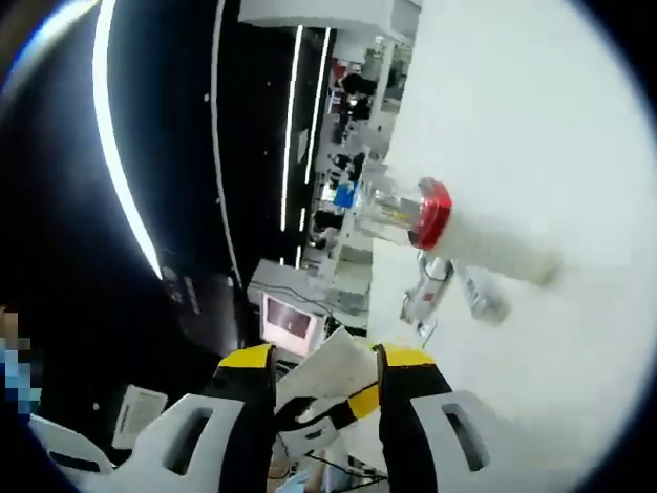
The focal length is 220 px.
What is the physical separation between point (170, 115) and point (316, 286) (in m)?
3.550

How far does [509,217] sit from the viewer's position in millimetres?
177

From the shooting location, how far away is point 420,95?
554 millimetres

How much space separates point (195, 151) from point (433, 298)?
9.709 ft

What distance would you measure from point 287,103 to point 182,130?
2565mm

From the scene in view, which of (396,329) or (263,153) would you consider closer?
(396,329)

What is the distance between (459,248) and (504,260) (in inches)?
1.61

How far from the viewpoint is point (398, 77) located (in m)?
2.344

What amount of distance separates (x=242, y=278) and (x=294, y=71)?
446.6 centimetres

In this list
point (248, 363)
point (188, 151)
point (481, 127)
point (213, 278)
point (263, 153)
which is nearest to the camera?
point (248, 363)

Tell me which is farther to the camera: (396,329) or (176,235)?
(176,235)

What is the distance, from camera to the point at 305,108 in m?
4.425

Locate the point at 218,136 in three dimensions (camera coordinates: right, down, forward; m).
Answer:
(-1.531, -1.549, 2.579)

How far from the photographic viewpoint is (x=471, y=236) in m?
0.110

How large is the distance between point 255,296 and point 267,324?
397.5cm

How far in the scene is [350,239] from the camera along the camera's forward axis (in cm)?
303.0

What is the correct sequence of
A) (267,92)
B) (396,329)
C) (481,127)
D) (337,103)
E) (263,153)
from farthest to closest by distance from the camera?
1. (337,103)
2. (263,153)
3. (267,92)
4. (396,329)
5. (481,127)

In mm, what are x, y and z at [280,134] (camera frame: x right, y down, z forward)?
(-956, -2266, 4029)

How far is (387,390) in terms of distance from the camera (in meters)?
0.064

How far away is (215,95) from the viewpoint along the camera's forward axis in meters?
2.078

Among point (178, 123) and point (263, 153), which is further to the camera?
point (263, 153)

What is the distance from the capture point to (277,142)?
4037 millimetres

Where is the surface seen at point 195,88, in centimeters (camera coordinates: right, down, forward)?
(-155.0, -187.4, 177.1)
